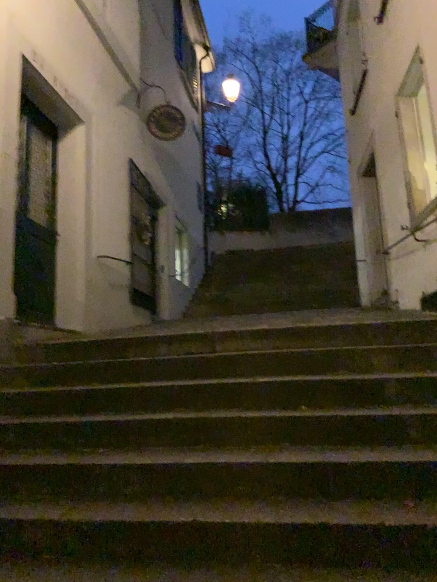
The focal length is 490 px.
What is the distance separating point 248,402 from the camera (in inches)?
108

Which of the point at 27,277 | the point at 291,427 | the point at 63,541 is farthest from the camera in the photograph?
the point at 27,277

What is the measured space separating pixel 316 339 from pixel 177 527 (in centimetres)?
171

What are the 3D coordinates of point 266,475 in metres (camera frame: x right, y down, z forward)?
(0.22, 0.86, 2.19)

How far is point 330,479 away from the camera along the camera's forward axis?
2107mm

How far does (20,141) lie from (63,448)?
10.5 feet

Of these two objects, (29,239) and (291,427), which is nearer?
(291,427)

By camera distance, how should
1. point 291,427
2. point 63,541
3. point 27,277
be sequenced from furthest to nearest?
point 27,277 → point 291,427 → point 63,541

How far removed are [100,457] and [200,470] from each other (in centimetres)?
52

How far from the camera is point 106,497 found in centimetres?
217

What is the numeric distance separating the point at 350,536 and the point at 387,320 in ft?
5.85

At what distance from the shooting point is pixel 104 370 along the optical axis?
10.6ft

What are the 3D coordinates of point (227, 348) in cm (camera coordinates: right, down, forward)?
(7, 43, 334)

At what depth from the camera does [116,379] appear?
3.10 meters

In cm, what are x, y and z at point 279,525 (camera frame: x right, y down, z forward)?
(24, 93, 187)

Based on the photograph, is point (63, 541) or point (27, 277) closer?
point (63, 541)

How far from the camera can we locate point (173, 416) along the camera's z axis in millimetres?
2738

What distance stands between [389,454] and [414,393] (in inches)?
23.7

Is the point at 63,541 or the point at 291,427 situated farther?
the point at 291,427

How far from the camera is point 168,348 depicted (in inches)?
134

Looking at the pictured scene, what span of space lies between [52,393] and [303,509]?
5.88 ft

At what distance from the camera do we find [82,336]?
3732mm

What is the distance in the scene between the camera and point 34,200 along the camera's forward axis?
4883 millimetres
